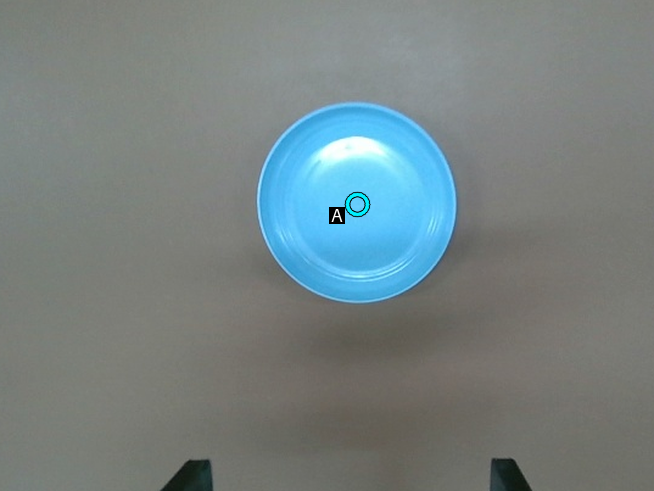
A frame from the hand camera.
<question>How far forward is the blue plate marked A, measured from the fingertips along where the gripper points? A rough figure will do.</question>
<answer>331 millimeters.</answer>
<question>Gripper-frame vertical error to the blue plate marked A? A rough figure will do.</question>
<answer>122 millimeters up.</answer>
